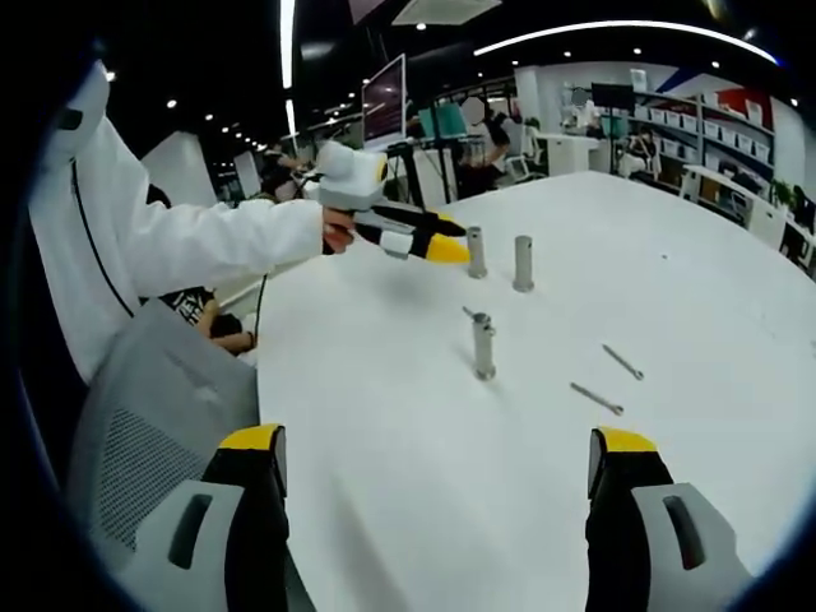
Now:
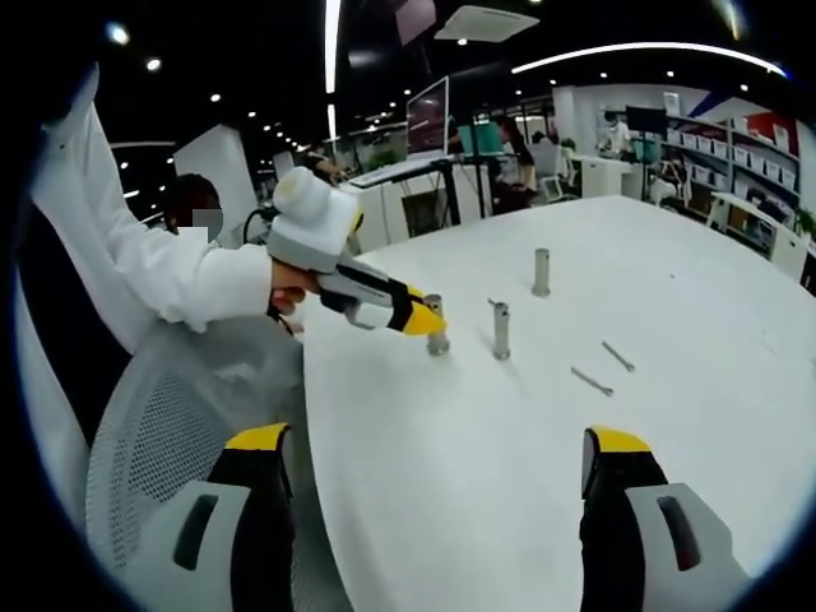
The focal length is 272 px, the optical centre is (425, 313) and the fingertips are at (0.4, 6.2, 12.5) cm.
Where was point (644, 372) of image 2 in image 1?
[652, 378]
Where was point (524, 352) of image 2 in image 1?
[512, 366]
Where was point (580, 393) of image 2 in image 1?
[584, 413]
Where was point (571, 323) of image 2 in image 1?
[564, 323]
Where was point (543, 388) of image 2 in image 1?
[540, 413]
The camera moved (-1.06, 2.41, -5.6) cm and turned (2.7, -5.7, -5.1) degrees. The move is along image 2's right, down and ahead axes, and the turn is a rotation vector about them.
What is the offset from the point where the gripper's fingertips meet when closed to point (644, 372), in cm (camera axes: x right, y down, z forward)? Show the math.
Match in image 1: (652, 378)
Lens distortion: too large to triangulate
Estimated depth ≈ 20.8 cm
Right of the camera ≈ 22.6 cm
Down from the camera ≈ 6.2 cm
From the fingertips = (right, down, depth) - fingertips = (22.6, 6.2, 20.8) - (0.4, 6.2, 12.5) = (22.2, 0.0, 8.3) cm
Between the fingers? no
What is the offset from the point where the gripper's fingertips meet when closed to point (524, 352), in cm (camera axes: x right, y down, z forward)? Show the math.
Match in image 1: (512, 366)
Lens distortion: small
Without the rotation = (512, 366) rotated by (-2.7, 5.7, 5.1) degrees = (538, 391)
Shift in y = 391 - 352 = 39 px
Pixels from centre = 391 - 313 = 78 px
Depth = (focal length · move down - pixels from centre · move ahead) / shift = (272 · 2.41 - 78 · (-5.6)) / 39 = (655.52 - (-436.8)) / 39 = 1092.32 / 39 = 28.0 cm
Right of the camera ≈ 10.8 cm
Down from the camera ≈ 4.3 cm
From the fingertips = (right, down, depth) - fingertips = (10.8, 4.3, 28.0) - (0.4, 6.2, 12.5) = (10.4, -1.9, 15.5) cm
Between the fingers? no
